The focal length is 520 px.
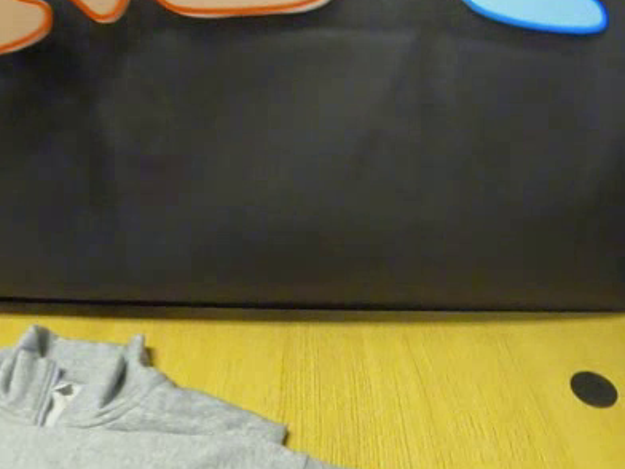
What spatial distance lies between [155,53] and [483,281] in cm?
43.8

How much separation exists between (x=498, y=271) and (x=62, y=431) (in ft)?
1.619

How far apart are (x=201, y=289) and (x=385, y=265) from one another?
20.1 centimetres

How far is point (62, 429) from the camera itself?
35.7cm

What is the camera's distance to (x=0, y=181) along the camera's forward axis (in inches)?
17.99

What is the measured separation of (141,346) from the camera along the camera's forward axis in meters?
0.470

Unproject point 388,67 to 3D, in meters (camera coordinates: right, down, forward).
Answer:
(0.082, -0.179, 0.468)

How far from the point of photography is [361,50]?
459 millimetres

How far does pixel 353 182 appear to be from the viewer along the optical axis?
50.7 cm

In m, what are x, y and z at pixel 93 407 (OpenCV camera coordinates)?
(-0.182, 0.168, 0.384)

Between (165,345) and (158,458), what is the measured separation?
0.599 ft

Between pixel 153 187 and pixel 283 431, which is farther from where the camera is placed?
pixel 153 187

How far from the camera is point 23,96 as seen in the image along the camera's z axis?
42.2 cm

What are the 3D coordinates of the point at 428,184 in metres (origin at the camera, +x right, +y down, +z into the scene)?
(0.120, -0.059, 0.516)

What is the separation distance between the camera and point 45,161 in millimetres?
457

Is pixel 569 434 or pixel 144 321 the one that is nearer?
pixel 569 434

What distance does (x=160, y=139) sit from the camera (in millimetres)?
466

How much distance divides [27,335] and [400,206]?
0.407 metres

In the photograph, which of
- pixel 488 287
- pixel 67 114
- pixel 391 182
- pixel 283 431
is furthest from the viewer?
pixel 488 287

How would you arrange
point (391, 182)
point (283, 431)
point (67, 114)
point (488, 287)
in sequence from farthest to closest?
point (488, 287)
point (391, 182)
point (67, 114)
point (283, 431)

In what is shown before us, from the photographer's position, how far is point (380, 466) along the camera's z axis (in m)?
0.378

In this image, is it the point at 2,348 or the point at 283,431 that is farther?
the point at 2,348

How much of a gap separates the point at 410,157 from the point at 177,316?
320 millimetres
